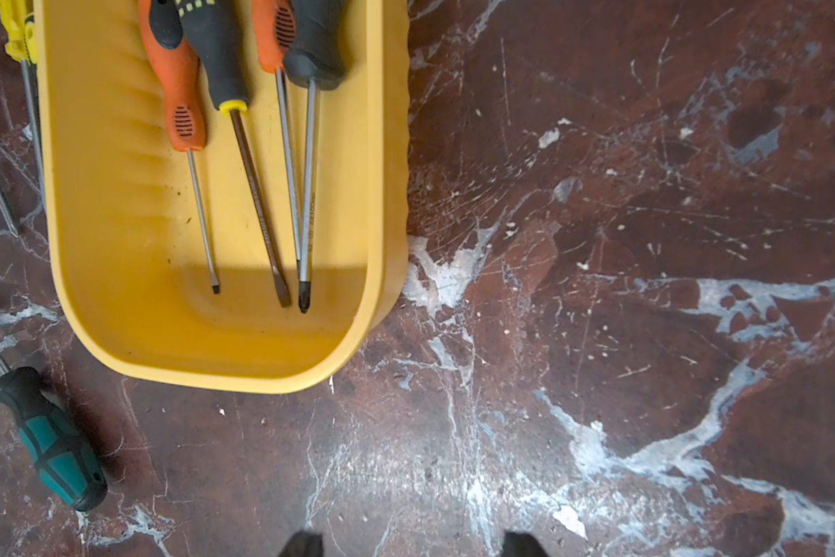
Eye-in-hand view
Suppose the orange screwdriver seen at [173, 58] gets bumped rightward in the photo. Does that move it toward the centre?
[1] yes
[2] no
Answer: [1] yes
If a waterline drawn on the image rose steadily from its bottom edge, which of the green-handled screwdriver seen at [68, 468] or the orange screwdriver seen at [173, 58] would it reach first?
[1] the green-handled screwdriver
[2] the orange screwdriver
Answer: [1] the green-handled screwdriver
